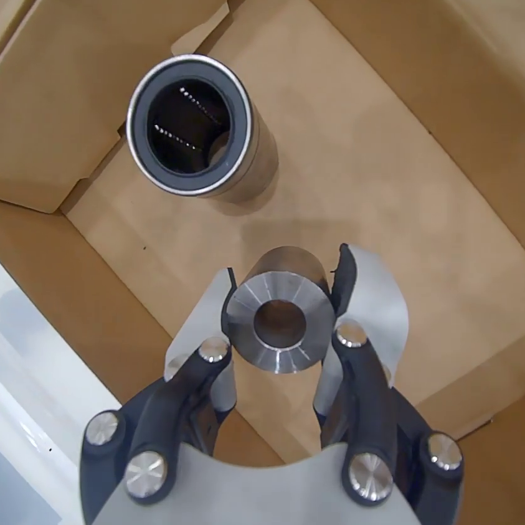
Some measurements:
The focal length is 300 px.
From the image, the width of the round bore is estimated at 1.8 cm.
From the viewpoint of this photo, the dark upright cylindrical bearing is 13.2 cm away.
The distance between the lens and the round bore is 10.3 cm.
